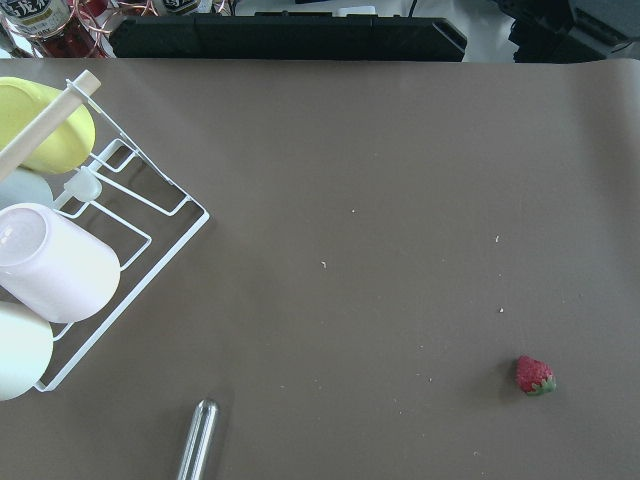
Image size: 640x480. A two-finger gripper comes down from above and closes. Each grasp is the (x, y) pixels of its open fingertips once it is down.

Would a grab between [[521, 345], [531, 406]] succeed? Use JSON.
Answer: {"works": true}

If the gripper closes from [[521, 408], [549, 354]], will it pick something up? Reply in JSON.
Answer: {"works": true}

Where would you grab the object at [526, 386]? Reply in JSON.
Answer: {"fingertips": [[529, 345], [530, 406]]}

